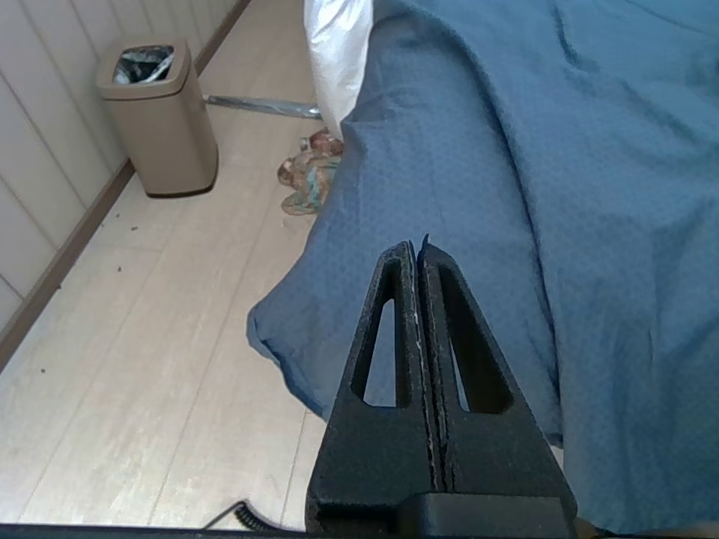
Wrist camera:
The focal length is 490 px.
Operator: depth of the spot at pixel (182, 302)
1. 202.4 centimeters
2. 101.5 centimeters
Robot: 2. 101.5 centimeters
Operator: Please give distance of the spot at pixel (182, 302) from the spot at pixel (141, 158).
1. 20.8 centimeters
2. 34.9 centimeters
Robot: 2. 34.9 centimeters
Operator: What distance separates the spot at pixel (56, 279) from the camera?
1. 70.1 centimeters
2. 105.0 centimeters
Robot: 2. 105.0 centimeters
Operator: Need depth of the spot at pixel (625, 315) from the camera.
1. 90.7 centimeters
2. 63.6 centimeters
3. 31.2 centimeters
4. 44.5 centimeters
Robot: 3. 31.2 centimeters
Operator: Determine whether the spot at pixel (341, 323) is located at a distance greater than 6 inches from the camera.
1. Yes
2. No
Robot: 1. Yes
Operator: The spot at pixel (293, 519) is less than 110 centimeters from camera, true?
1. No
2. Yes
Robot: 2. Yes
